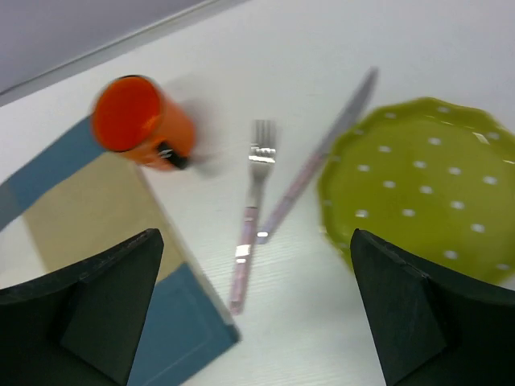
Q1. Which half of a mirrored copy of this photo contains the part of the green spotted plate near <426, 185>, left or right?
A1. Left

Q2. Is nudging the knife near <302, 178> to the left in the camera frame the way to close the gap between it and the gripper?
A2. Yes

